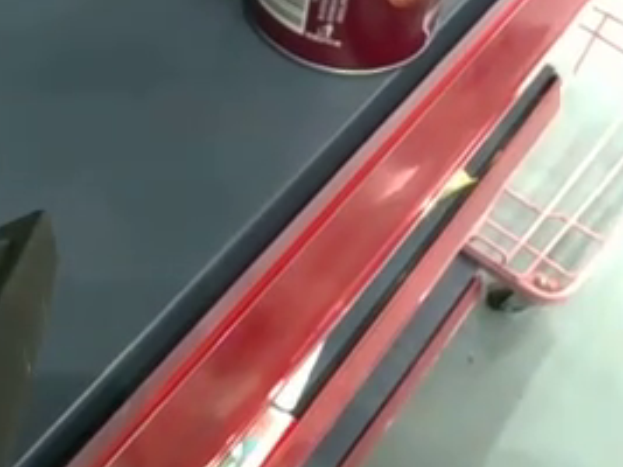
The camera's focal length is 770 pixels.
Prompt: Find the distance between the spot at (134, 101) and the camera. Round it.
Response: approx. 23 cm

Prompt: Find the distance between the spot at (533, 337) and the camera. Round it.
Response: approx. 126 cm

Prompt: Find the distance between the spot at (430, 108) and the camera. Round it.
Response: approx. 26 cm

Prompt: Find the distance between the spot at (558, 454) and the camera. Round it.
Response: approx. 118 cm

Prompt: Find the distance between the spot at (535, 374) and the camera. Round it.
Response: approx. 123 cm

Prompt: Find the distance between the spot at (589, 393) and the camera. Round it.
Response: approx. 124 cm

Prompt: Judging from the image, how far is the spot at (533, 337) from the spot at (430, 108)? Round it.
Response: approx. 108 cm

